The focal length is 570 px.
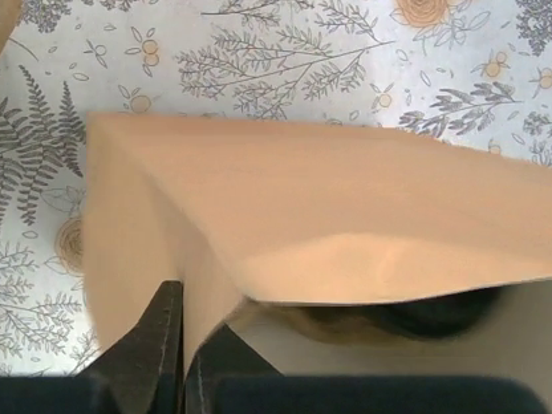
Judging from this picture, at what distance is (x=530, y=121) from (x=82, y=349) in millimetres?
370

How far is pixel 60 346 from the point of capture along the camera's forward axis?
36.4 cm

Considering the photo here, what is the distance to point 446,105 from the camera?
437mm

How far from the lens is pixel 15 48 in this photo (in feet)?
1.094

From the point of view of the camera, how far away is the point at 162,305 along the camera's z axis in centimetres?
11.8

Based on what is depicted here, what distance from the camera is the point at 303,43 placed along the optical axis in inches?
15.56

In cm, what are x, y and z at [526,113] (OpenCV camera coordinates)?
(18.7, -7.1, 46.1)

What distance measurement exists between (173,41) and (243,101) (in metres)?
0.061

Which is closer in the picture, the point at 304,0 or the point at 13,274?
the point at 13,274

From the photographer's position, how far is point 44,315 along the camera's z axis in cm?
35.8

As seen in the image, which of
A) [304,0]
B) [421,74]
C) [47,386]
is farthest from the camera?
[421,74]

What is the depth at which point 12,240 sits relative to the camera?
346mm

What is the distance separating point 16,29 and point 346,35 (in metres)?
0.219

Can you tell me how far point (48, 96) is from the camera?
0.343 meters

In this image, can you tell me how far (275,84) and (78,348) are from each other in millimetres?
223

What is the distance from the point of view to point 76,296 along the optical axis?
0.364 metres

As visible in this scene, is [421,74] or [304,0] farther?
[421,74]

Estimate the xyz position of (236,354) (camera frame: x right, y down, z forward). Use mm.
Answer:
(-7, 24, 94)

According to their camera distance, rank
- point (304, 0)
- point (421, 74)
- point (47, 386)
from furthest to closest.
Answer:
point (421, 74)
point (304, 0)
point (47, 386)

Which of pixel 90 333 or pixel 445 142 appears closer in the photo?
pixel 90 333

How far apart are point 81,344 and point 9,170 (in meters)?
0.125

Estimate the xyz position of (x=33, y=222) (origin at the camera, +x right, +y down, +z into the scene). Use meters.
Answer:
(-0.156, 0.010, 0.349)

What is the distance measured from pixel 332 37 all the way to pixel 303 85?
3.9 centimetres
